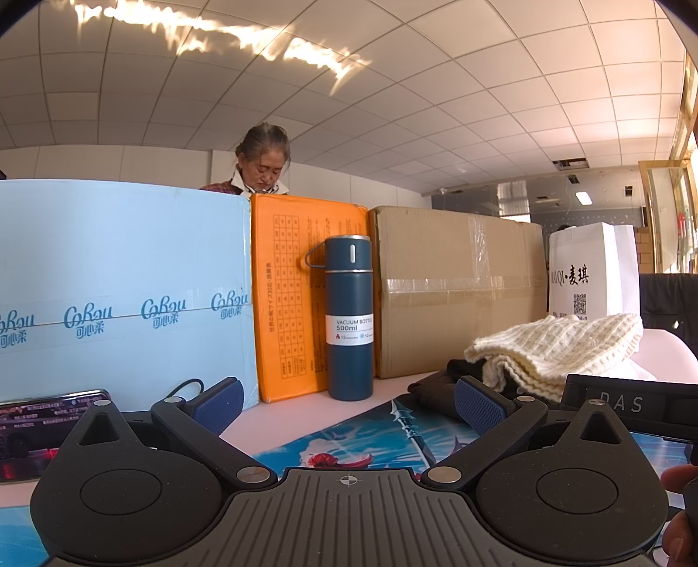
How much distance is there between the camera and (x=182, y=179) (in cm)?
349.4

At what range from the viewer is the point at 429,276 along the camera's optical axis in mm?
536

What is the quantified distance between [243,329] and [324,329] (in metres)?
0.130

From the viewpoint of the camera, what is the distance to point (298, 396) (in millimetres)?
454

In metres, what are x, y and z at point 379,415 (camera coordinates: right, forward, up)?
(0.035, 0.380, -0.140)

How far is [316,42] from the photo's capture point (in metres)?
1.880

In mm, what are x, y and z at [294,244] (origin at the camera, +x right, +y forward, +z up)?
(-79, 452, 79)

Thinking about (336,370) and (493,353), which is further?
(336,370)

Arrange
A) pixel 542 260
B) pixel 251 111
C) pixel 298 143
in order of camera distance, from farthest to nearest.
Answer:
1. pixel 298 143
2. pixel 251 111
3. pixel 542 260

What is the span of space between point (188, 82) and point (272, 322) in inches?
114.31

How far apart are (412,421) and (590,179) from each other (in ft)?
18.897

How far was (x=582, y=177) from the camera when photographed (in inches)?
161.75

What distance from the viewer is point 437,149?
4.060 metres

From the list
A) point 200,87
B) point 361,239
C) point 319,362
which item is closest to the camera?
point 361,239

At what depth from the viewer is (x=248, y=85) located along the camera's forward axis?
93.50 inches

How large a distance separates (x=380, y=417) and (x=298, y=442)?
0.353 ft

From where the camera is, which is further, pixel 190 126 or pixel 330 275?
pixel 190 126

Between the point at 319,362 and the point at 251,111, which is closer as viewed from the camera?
the point at 319,362

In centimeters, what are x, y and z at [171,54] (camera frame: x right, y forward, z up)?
(-138.7, 167.9, 190.0)

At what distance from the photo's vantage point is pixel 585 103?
2.217 meters

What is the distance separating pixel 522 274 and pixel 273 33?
235.9 cm

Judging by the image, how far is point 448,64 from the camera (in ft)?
6.966

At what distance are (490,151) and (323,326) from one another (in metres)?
4.496
